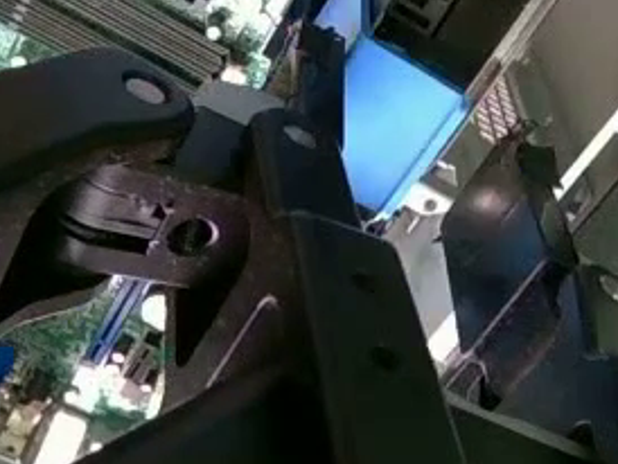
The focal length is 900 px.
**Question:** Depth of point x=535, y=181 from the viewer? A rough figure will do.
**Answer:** 15 centimeters

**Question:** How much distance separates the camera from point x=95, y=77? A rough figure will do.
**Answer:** 10 centimeters

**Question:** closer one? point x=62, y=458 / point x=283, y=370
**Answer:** Point x=283, y=370

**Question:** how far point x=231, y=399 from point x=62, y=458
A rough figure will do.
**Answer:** 41 centimeters

